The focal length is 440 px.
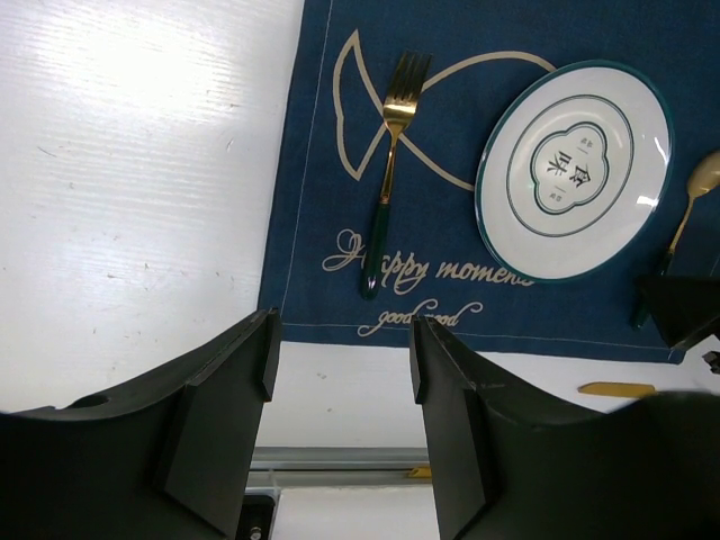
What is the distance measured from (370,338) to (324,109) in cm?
19.4

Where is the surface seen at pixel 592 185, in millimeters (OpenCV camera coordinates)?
(200, -77, 377)

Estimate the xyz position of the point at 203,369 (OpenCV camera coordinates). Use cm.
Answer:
(-3.4, 2.1, 9.5)

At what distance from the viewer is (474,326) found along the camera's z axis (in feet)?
1.35

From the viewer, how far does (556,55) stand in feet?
1.08

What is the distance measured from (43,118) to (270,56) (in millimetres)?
150

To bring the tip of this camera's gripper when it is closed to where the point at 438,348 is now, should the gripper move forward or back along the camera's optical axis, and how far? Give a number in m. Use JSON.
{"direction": "back", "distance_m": 0.040}

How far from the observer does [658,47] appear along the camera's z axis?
34.4cm

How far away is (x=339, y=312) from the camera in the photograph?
1.231ft

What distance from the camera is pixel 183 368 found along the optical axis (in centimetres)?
9.6

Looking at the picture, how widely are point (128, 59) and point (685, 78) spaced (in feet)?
1.39

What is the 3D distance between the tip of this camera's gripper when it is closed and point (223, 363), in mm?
55

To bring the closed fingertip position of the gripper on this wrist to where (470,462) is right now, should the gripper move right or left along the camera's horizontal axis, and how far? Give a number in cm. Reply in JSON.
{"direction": "right", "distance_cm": 2.5}

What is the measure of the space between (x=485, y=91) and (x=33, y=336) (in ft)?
1.27

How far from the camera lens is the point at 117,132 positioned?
0.952 ft

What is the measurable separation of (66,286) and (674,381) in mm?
619

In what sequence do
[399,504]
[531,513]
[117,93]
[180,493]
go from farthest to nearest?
[399,504]
[117,93]
[180,493]
[531,513]

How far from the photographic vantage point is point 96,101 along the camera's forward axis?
0.28 meters

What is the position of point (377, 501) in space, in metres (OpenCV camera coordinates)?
(0.019, 0.244, 0.473)

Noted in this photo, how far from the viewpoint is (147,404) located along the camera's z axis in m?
0.07

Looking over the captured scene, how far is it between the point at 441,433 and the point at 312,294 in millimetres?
267

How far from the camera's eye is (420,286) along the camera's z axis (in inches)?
15.09

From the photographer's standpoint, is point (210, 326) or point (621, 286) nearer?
point (210, 326)

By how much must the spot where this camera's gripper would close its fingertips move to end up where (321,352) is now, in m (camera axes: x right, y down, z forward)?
(-0.028, 0.053, 0.241)

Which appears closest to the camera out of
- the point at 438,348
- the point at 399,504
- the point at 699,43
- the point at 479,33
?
the point at 438,348

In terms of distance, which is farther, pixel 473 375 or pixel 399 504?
pixel 399 504

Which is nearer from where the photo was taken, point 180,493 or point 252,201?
point 180,493
